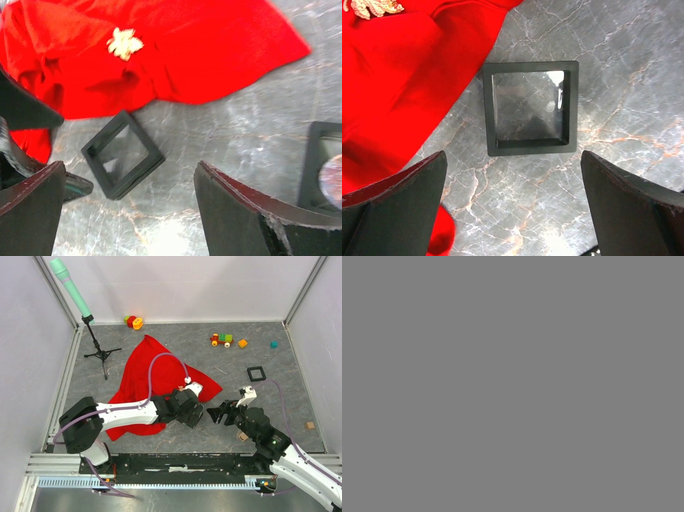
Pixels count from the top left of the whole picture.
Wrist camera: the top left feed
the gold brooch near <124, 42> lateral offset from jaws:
0.7 cm to the left.
